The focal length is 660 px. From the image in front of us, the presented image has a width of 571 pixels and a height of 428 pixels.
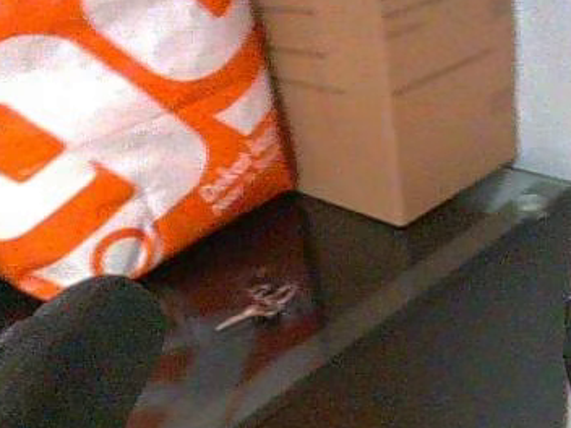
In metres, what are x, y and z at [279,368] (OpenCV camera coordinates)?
(-0.004, 0.110, 0.459)

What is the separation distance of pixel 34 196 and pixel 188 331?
160 millimetres

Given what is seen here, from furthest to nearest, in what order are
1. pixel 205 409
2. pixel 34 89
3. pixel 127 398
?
pixel 34 89
pixel 205 409
pixel 127 398

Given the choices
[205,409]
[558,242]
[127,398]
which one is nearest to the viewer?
[127,398]

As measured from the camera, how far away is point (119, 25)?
51.4 cm

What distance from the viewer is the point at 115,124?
0.533 m

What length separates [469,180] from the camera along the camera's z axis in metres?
0.631

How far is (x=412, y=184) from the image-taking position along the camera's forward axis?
58.0cm

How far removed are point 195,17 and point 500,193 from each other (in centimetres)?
31.6

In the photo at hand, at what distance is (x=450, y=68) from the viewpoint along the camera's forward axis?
564 millimetres

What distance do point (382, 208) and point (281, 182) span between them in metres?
0.117

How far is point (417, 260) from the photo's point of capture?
0.544 metres

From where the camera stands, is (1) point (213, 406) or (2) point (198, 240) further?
(2) point (198, 240)

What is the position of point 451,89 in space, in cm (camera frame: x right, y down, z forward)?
(14.3, -10.6, 57.5)

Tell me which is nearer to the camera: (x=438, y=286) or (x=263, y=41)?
(x=438, y=286)

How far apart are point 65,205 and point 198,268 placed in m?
0.127

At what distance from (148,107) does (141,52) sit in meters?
0.043

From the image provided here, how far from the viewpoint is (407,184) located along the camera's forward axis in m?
0.576

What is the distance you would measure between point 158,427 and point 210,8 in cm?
33.1

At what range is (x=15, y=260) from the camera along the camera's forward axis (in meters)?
0.546

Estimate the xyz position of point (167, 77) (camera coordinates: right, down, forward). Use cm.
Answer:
(-9.5, -10.9, 54.5)

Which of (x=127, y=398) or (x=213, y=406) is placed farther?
(x=213, y=406)

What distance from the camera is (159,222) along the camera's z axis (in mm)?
579
